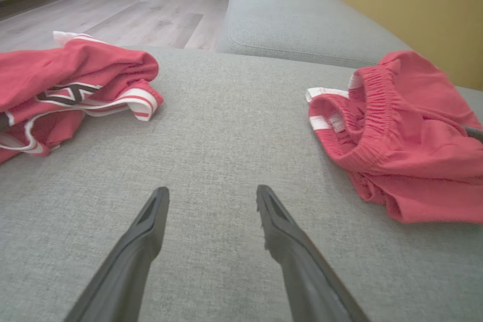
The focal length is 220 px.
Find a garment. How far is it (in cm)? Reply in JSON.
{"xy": [422, 169], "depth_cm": 14.1}
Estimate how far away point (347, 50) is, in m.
0.522
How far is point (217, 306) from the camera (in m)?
0.123
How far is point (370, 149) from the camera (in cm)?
15.1
